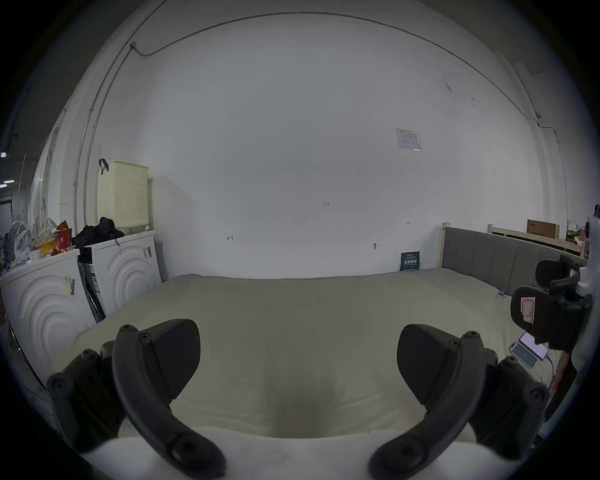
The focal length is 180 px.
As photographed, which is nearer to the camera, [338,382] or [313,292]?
[338,382]

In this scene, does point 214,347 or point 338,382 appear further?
point 214,347

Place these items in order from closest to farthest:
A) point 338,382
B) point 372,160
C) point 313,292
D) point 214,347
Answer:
point 338,382 < point 214,347 < point 313,292 < point 372,160

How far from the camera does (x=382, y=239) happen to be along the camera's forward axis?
114.6cm

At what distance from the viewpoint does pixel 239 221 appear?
112.3 cm

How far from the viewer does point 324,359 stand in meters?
0.43

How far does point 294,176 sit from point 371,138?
24.10 inches

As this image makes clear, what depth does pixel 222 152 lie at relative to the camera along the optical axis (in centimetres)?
105.0

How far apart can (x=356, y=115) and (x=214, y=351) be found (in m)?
1.51

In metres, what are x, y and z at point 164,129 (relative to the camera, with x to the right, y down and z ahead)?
(-1.133, -0.929, 0.996)

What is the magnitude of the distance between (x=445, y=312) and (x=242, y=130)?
1.54 meters

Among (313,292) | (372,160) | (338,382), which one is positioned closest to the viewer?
(338,382)

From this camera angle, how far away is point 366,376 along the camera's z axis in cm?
34.8

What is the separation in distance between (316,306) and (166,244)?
48.45 inches

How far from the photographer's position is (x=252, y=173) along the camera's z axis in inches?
42.38

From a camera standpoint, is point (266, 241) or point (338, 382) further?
point (266, 241)

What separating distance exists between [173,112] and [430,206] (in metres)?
2.22

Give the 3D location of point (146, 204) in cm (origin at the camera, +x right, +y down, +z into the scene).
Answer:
(-118.0, -28.1, 100.2)

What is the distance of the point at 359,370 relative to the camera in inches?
14.57

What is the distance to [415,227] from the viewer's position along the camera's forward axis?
1133 mm

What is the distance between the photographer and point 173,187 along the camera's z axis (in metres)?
1.08

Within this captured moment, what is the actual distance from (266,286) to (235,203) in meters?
0.57

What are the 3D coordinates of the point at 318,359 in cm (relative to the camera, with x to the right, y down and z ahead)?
(5.0, 33.7, 42.8)
